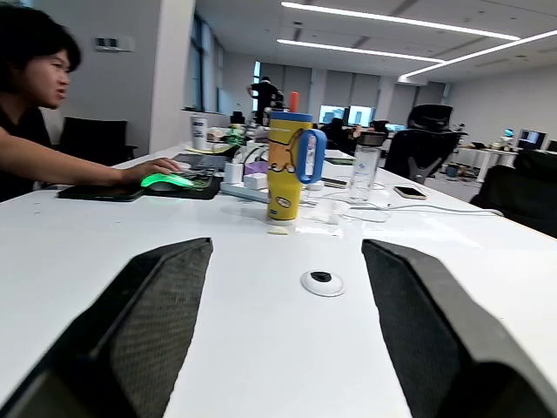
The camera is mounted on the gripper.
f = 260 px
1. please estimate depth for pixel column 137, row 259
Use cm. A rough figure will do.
Looks like 7 cm.
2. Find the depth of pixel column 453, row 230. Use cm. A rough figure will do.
Around 57 cm.
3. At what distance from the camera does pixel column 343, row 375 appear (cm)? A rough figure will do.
About 22 cm from the camera.
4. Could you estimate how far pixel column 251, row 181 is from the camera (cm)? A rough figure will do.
Depth: 65 cm.
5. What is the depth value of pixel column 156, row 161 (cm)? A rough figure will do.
71 cm, roughly.
